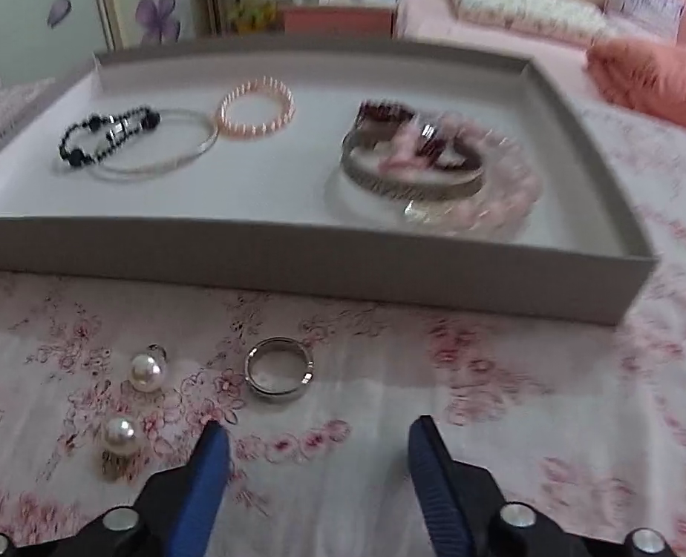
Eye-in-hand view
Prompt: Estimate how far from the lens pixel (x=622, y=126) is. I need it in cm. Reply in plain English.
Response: The camera is separated from pixel (x=622, y=126) by 28.1cm.

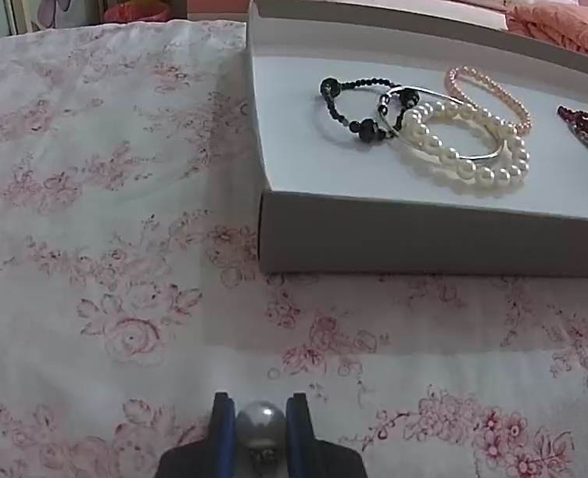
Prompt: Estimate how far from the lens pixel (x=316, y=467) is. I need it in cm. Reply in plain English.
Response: The camera is separated from pixel (x=316, y=467) by 8.5cm.

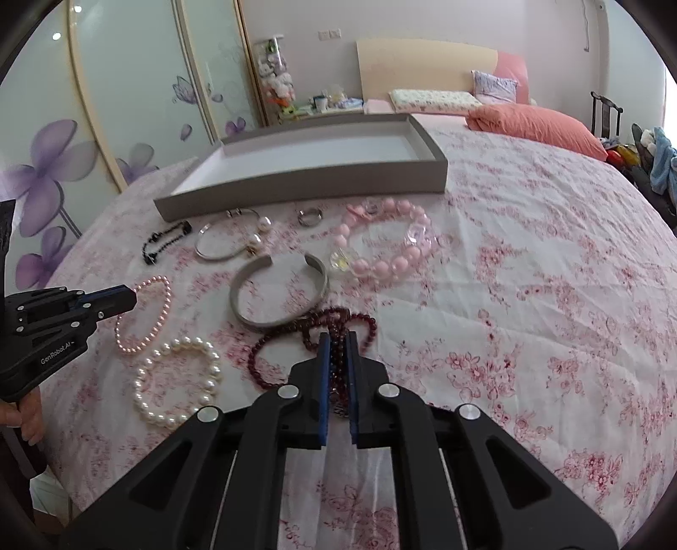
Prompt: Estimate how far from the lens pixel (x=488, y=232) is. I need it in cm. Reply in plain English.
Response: The camera is separated from pixel (x=488, y=232) by 18.1cm.

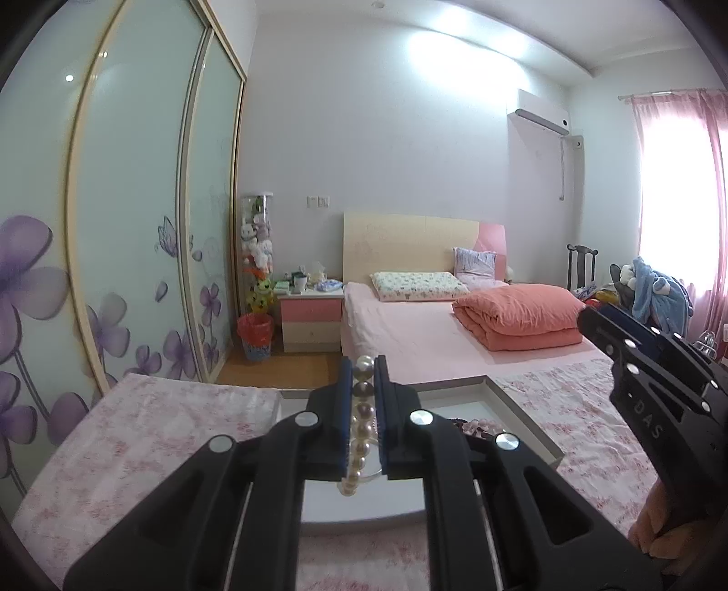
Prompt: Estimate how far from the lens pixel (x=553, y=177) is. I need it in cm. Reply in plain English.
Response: The camera is separated from pixel (x=553, y=177) by 227.1cm.

